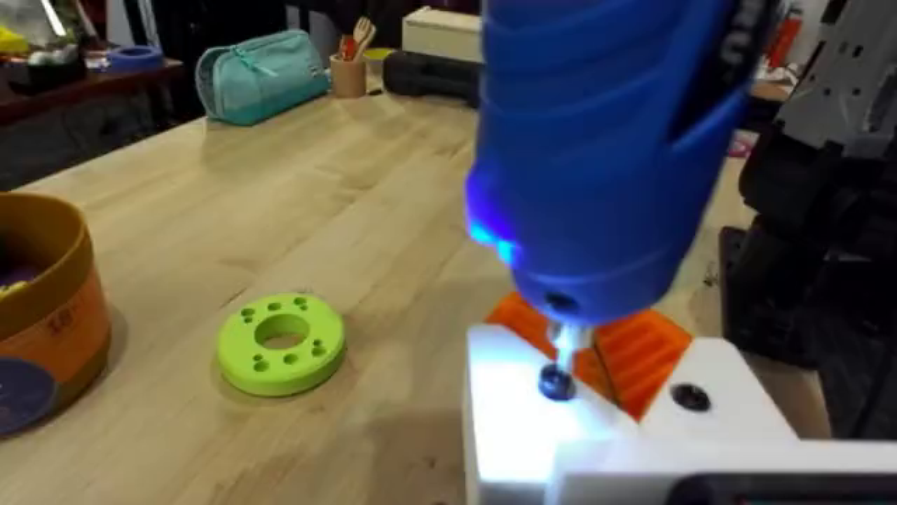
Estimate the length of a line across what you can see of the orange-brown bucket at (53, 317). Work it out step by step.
True size ≈ 13.6 cm
Edge pixels: (55, 199), (55, 410)
Size in the image = 410 - 199 = 211 px
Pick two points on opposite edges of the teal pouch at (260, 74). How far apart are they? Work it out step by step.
True size ≈ 10.8 cm
Edge pixels: (252, 40), (270, 116)
Size in the image = √((270 - 252)² + (116 - 40)²) = 78 px
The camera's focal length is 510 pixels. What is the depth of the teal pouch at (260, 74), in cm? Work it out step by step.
Distance = focal length × true size / size in the image = 510 × 10.8 / 78 = 70.6 cm
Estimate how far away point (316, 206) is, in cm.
54.7
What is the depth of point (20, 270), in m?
0.349
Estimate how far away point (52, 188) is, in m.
0.535
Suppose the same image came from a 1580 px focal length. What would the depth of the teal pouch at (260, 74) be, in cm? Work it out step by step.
Distance = focal length × true size / size in the image = 1580 × 10.8 / 78 = 218.8 cm
